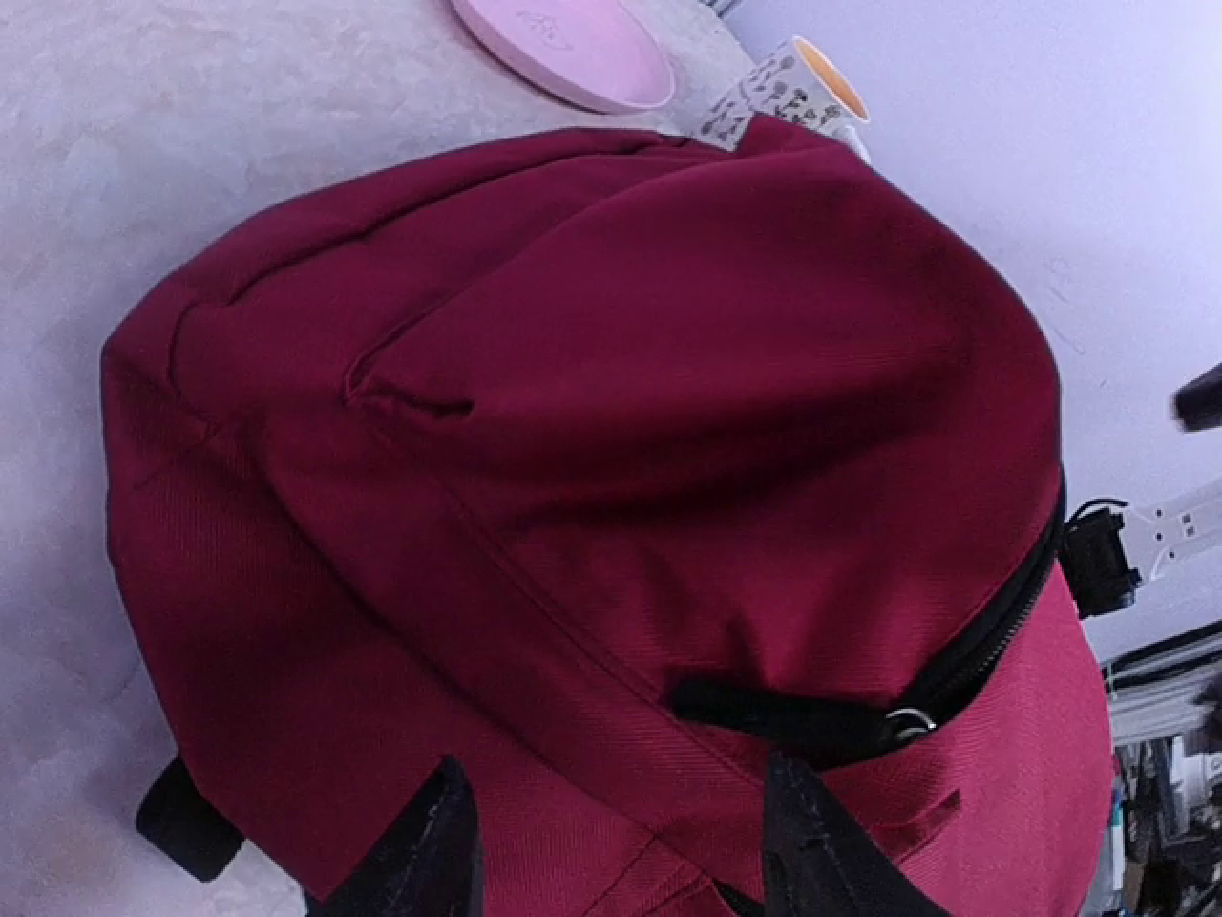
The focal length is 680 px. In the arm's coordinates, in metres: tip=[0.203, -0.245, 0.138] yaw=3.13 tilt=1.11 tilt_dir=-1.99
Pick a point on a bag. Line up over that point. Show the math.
Bag: pixel (600, 467)
Spot straight below the gripper: (363, 788)
Gap right in the image ~ 0.011 m
Gap up in the image ~ 0.068 m
Image right, in the arm's axes = (cos(yaw), sin(yaw)) = (cos(3.13), sin(3.13)) = (-1.000, 0.012)
Image up, in the arm's axes = (-sin(yaw), cos(yaw)) = (-0.012, -1.000)
Move = gap right * image right + gap up * image up = 0.011 * (-1.000, 0.012) + 0.068 * (-0.012, -1.000) = (-0.012, -0.068) m
Goal = tip + move = (0.203, -0.245) + (-0.012, -0.068) = (0.191, -0.313) m
Length of the move = sqrt((-0.012)**2 + (-0.068)**2) = 0.069 m
Lined up already (within 0.02 m)? 0.069 >= 0.02, so no
